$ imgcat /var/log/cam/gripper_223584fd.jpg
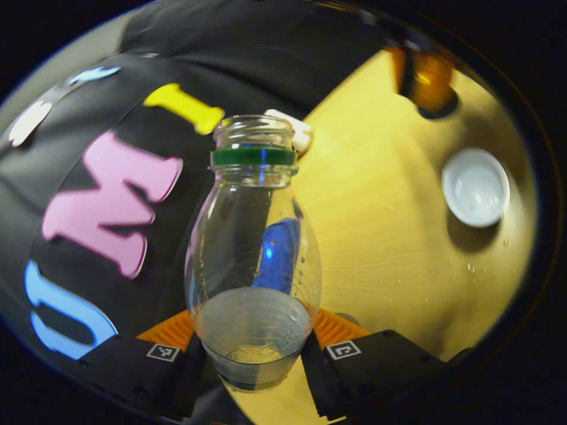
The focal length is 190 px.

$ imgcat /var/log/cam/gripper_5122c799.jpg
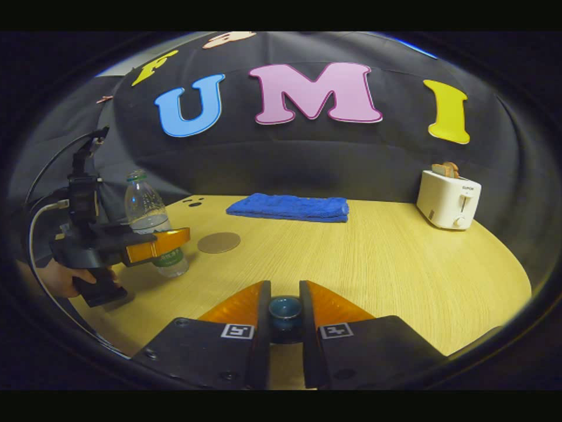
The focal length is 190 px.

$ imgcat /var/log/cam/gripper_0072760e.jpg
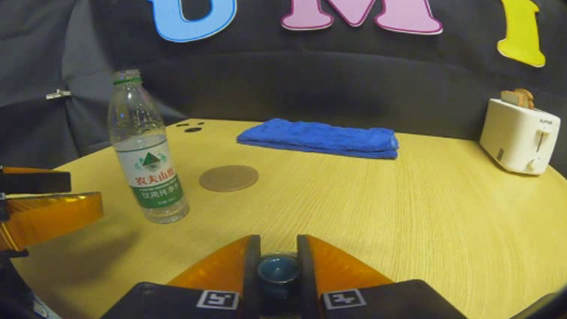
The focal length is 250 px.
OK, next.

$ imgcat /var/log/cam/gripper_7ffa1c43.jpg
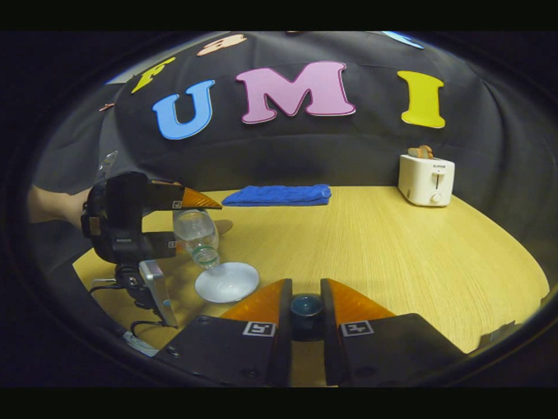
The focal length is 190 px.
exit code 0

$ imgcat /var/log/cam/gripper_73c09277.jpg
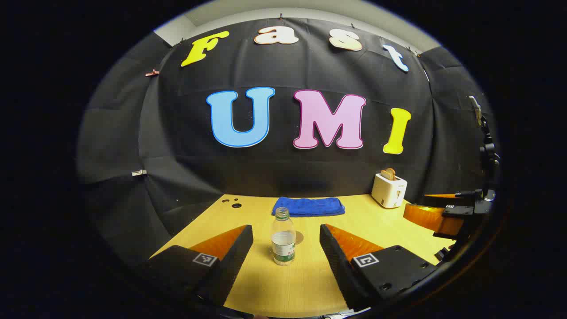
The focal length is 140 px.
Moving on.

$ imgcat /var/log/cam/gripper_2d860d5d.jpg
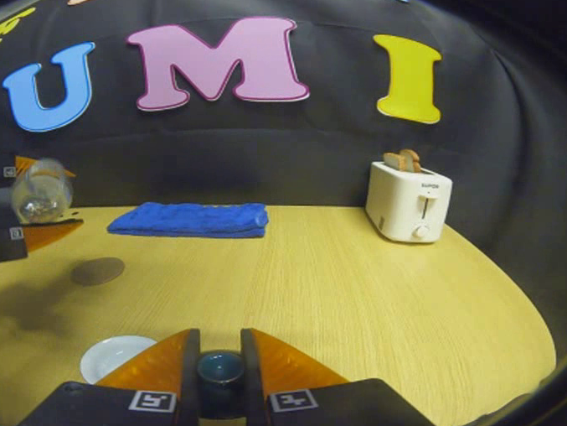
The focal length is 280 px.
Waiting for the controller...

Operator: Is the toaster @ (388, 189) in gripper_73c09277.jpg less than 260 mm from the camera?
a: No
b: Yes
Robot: a
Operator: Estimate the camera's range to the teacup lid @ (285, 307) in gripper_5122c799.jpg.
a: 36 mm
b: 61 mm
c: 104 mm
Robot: c
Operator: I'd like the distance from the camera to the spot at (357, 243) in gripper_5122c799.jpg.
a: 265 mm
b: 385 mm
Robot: b
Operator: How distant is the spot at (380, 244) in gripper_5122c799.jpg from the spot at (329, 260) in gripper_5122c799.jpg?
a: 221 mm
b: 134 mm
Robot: b
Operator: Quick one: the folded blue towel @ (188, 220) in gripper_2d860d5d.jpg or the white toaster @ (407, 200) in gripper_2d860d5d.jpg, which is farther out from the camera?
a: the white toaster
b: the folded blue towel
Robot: b
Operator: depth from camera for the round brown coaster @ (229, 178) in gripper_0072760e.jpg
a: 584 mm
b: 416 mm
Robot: b
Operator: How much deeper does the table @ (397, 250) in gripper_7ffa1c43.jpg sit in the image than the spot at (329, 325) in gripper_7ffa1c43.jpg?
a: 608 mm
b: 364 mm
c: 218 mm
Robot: c
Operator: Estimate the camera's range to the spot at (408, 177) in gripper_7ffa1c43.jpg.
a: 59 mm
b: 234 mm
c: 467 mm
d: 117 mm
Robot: c
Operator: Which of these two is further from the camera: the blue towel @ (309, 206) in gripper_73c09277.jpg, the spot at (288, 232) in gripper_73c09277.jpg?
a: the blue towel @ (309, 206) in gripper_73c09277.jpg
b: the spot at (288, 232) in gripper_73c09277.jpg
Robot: a
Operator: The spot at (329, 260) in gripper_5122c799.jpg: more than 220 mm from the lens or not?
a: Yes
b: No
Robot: a
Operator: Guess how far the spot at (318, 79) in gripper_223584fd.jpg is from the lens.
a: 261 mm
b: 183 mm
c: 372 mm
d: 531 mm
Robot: d
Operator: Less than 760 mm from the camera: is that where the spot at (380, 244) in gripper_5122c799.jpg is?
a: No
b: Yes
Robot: b
